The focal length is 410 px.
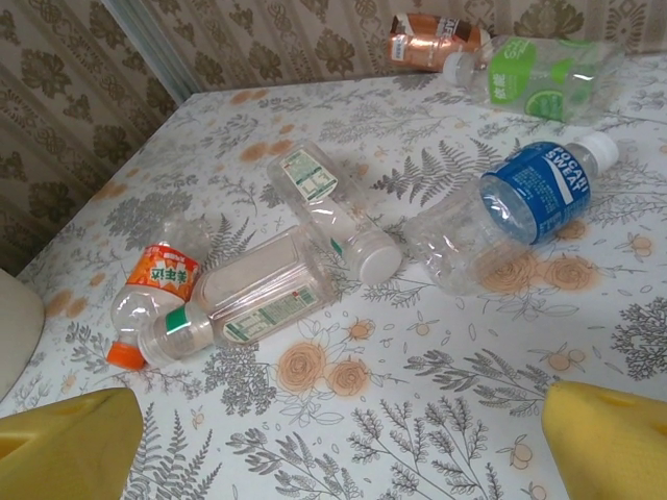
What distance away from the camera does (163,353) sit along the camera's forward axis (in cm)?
32.8

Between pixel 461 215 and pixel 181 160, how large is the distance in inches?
18.55

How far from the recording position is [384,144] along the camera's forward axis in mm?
451

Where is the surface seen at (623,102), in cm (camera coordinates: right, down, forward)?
(25.9, -13.3, 36.3)

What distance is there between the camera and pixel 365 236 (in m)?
0.313

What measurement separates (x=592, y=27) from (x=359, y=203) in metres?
0.325

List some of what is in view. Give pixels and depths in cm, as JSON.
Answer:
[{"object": "green-labelled bottle", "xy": [541, 78], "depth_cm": 34.9}]

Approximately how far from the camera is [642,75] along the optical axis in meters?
0.375

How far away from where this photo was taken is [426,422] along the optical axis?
257 mm

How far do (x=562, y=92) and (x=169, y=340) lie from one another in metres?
0.388

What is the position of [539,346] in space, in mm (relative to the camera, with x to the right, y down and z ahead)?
(131, 62, 260)

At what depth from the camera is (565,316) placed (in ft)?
0.874

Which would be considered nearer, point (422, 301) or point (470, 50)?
point (422, 301)

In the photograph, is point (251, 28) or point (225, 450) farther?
point (251, 28)

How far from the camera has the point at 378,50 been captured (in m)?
0.558

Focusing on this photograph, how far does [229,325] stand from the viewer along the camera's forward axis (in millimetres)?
312

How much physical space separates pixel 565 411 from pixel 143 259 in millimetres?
379

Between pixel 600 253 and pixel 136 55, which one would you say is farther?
pixel 136 55
